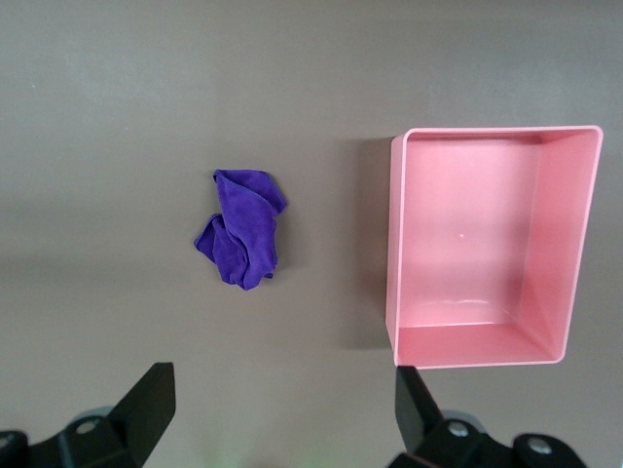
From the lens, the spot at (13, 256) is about 55.5 cm away.
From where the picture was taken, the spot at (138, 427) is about 11.9 cm away.
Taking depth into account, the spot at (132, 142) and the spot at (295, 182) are 23.2 cm apart.
